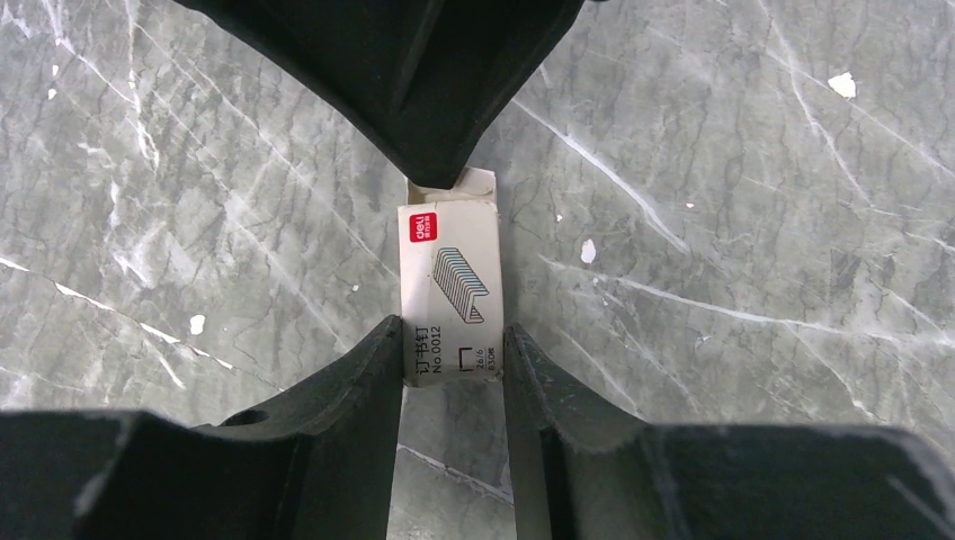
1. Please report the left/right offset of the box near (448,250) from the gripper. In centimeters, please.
Left 0.2 cm
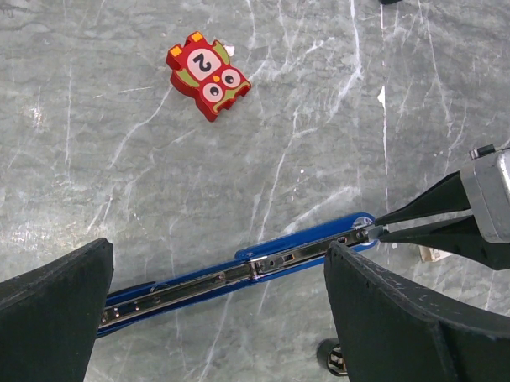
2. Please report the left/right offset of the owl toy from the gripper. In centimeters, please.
Left 2.0 cm
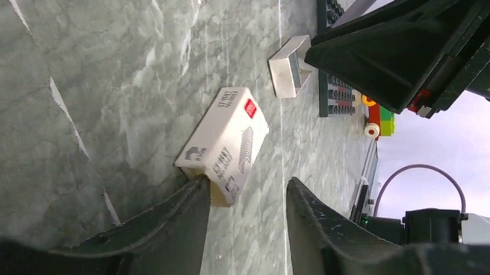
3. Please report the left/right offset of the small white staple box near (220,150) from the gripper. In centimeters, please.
Left 1.1 cm
